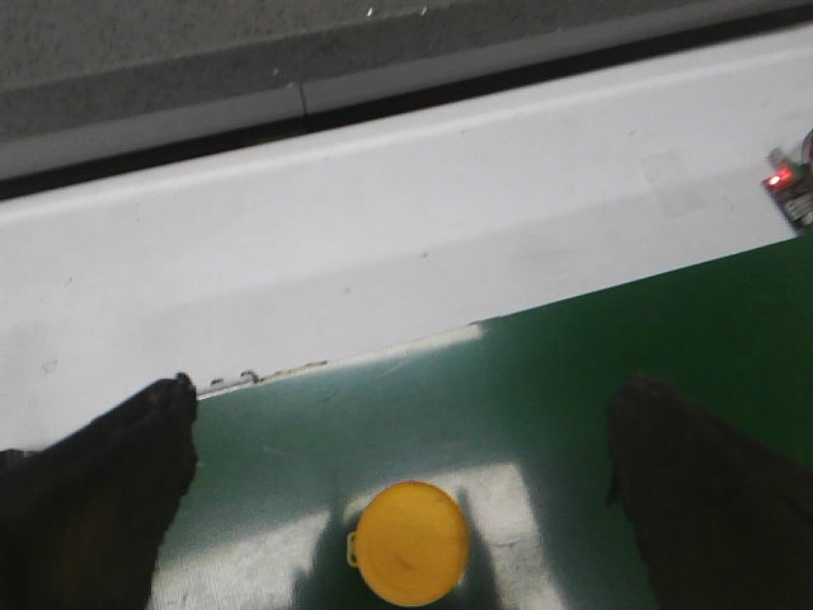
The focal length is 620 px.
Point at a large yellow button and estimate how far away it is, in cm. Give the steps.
Pixel: (410, 540)
Edge pixels: (369, 587), (454, 502)
Size in the image = sqrt((454 - 369)^2 + (587 - 502)^2) = 120 px
Physical size: about 3.6 cm
Depth = focal length * physical size / size in the image = 620 * 3.6 / 120 = 18.6 cm
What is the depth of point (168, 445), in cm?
9.3
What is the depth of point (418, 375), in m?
0.298
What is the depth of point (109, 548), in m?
0.077
